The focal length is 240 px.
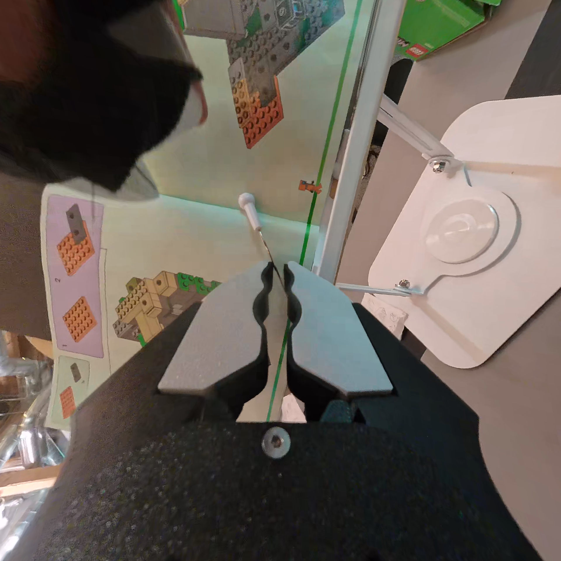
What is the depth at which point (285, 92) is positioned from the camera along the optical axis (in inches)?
5.24

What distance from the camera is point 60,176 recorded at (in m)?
0.064

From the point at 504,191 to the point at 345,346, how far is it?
0.236 meters

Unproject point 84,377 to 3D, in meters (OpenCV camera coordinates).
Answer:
(-0.148, 0.074, 0.178)

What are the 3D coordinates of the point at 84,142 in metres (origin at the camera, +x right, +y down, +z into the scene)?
(-0.045, -0.032, 0.054)

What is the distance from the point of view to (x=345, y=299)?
0.317ft

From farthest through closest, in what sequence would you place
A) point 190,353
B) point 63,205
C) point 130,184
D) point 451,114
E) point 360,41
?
1. point 451,114
2. point 63,205
3. point 360,41
4. point 130,184
5. point 190,353

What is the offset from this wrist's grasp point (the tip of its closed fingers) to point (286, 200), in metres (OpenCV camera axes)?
(0.005, -0.041, 0.004)

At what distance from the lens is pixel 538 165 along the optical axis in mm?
185

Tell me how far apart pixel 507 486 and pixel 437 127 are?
13.77 inches

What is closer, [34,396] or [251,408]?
[251,408]

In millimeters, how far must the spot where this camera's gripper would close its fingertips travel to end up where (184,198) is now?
75

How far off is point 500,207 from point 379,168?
0.616ft

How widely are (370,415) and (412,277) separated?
0.254 meters

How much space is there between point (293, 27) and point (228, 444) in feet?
0.616

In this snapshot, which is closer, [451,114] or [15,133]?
[15,133]

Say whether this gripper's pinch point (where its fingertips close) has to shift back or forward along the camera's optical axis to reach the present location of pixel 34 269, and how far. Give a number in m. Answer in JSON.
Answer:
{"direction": "forward", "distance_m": 0.022}

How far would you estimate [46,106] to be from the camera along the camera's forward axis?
1.84 inches

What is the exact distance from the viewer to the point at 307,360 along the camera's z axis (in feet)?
0.234

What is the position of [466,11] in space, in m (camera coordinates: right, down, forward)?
(0.181, -0.262, 0.229)

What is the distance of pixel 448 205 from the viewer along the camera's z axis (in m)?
0.239

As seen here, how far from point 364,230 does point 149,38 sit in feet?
1.138

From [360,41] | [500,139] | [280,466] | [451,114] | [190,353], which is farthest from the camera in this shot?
[451,114]

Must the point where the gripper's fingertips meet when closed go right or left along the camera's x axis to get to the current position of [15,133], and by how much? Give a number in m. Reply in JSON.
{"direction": "left", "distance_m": 0.053}

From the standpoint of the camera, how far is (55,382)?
0.595 feet

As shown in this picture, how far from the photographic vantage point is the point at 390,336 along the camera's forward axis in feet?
0.263
